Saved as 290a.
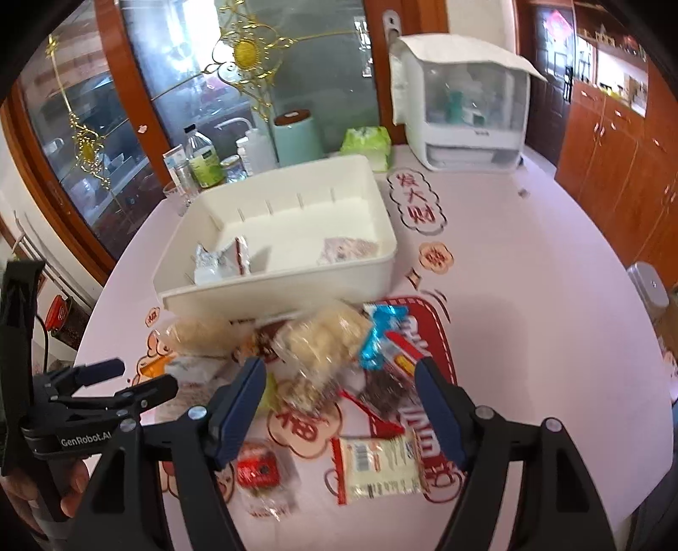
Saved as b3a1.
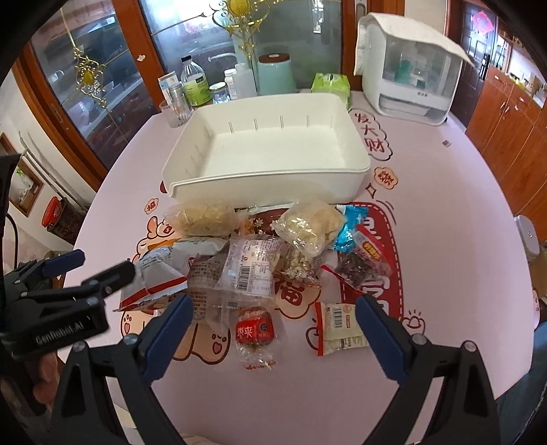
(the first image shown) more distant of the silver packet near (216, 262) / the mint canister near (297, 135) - the mint canister
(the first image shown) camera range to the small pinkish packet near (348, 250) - 31.7 cm
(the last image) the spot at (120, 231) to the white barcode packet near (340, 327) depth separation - 13.3 cm
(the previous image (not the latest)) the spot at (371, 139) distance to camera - 47.1 cm
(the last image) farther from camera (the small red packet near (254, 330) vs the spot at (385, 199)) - the spot at (385, 199)
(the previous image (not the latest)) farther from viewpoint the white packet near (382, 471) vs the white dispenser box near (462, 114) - the white dispenser box
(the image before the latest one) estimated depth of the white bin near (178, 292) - 26.3 cm
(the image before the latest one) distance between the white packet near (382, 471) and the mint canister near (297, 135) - 60.2 cm
